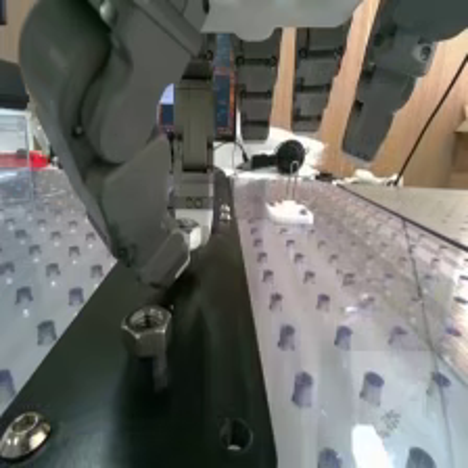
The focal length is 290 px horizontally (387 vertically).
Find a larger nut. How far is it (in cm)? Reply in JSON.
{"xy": [147, 333], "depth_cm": 7.7}
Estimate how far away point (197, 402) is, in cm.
7.8
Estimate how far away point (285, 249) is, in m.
0.204
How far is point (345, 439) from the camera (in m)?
0.080
